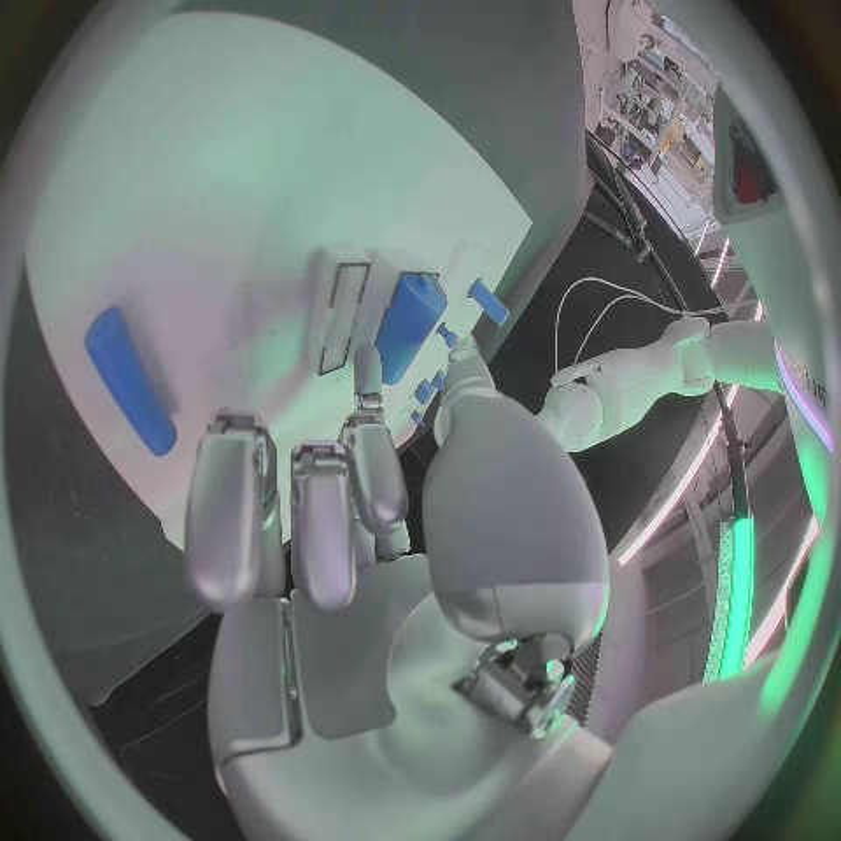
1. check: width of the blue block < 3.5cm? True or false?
True
